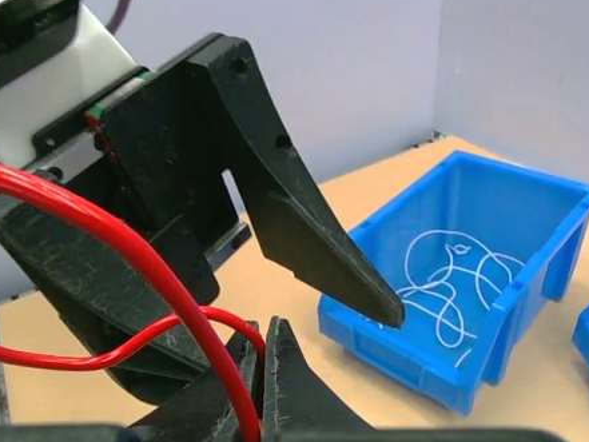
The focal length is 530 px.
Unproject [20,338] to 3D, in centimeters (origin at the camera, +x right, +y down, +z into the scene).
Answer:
(-29.0, 12.4, 54.2)

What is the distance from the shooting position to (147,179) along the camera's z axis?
0.188 meters

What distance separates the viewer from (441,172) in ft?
1.780

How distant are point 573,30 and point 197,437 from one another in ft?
2.321

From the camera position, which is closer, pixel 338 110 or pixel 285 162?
pixel 285 162

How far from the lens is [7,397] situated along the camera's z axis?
479 mm

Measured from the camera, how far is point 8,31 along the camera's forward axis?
14.5 centimetres

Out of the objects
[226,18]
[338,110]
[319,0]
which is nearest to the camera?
[226,18]

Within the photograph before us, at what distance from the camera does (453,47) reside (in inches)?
31.79

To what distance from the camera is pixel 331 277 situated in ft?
0.689

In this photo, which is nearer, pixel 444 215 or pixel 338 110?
pixel 444 215

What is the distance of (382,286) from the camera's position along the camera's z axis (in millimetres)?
200

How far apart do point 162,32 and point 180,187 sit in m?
0.476

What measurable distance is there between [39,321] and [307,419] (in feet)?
1.865

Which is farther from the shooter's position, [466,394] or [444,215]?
[444,215]

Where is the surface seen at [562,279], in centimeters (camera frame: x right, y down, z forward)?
(25.8, 5.7, 50.7)

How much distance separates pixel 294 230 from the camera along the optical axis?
0.207 meters

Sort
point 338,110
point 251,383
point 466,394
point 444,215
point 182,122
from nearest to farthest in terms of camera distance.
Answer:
point 251,383
point 182,122
point 466,394
point 444,215
point 338,110

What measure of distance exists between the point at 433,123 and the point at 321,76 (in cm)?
24.8

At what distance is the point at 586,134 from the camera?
0.664 meters

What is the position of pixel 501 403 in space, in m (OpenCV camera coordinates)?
(0.173, 0.153, 0.431)

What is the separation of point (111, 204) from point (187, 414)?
0.397 feet

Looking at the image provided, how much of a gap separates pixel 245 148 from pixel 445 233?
43.4 centimetres
